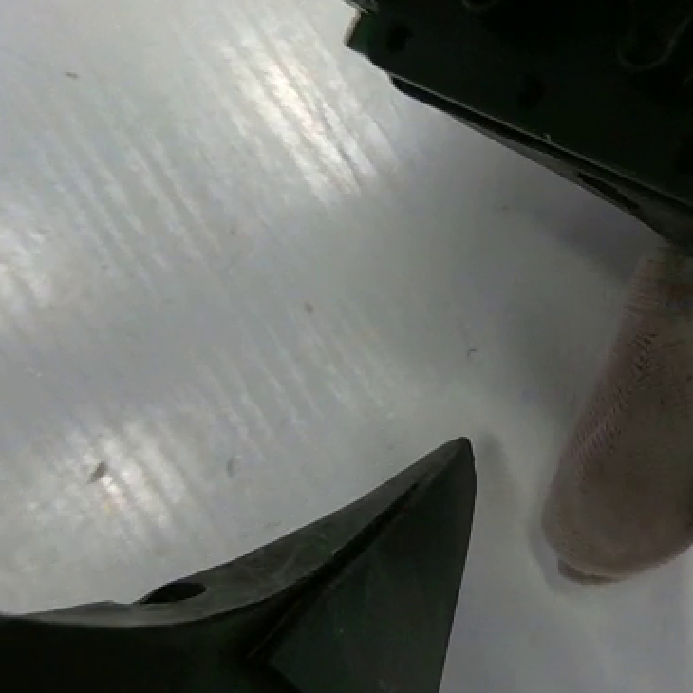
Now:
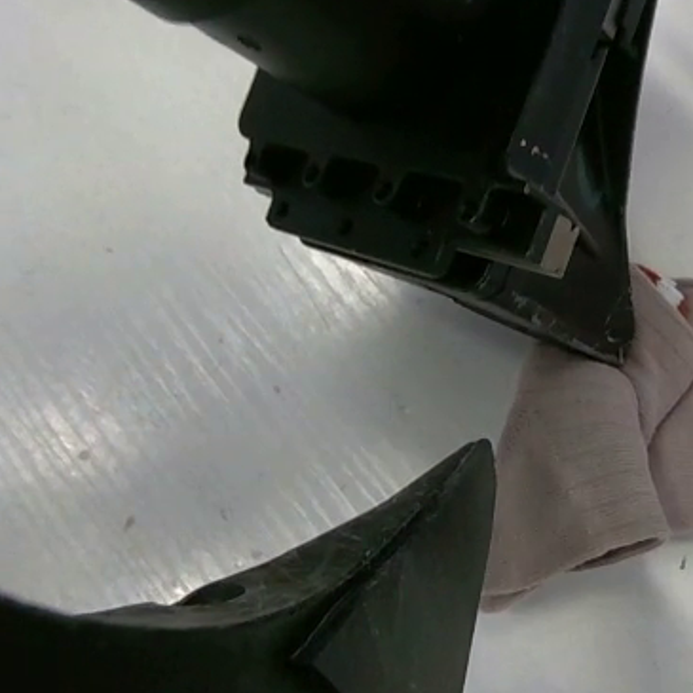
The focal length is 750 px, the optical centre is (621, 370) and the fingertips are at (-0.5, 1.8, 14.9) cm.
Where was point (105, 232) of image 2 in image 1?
[68, 46]
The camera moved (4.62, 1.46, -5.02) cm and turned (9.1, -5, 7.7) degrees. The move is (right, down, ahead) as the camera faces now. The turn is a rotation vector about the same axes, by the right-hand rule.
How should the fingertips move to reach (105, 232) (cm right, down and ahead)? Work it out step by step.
In image 1: (68, 46)
Lens distortion: small
Without the rotation = (68, 46) rotated by (-9.1, 5, -7.7) degrees = (158, 257)
Disparity in x = 158 − 105 = 53 px
Pixels from centre = 158 − 621 = -463 px
Depth = (focal length × move right − pixels from centre × move ahead) / disparity = (750 × 4.62 − (-463) × (-5.02)) / 53 = (3465 − 2324.26) / 53 = 1140.74 / 53 = 21.5 cm
Right of the camera ≈ -15.0 cm
Down from the camera ≈ -4.0 cm
From the fingertips = (right, down, depth) − fingertips = (-15.0, -4.0, 21.5) − (-0.5, 1.8, 14.9) = (-14.5, -5.8, 6.6) cm
Between the fingers? no
